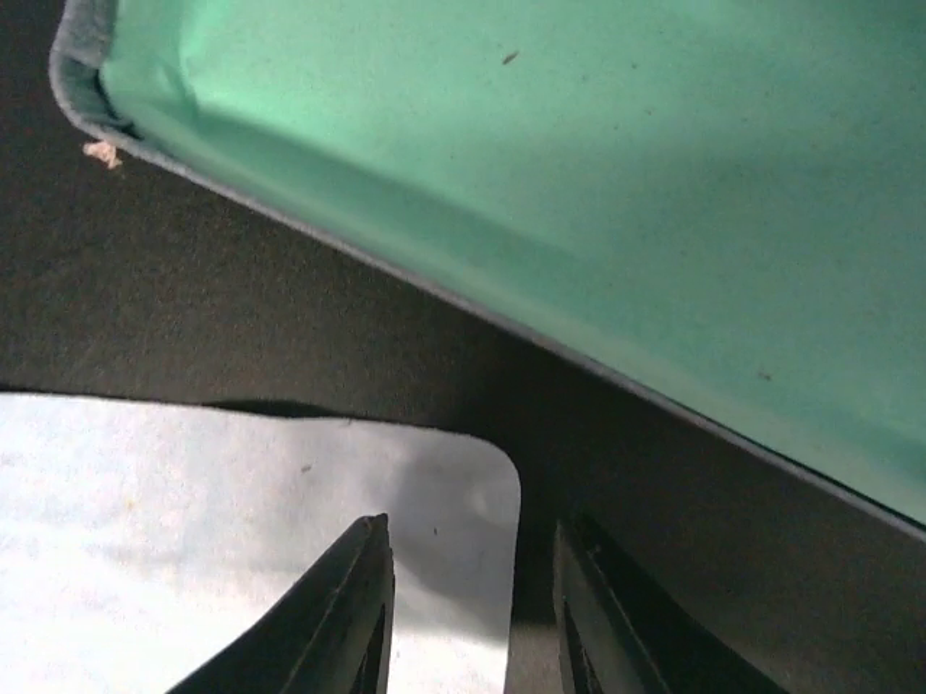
hmm, the open green-lined case at (608, 187)... left of my hand or right?
right
Tell me whether the jaws would still fall short of the open green-lined case at (608, 187) once pushed 0.9 cm along their axis. Reply YES or NO.
YES
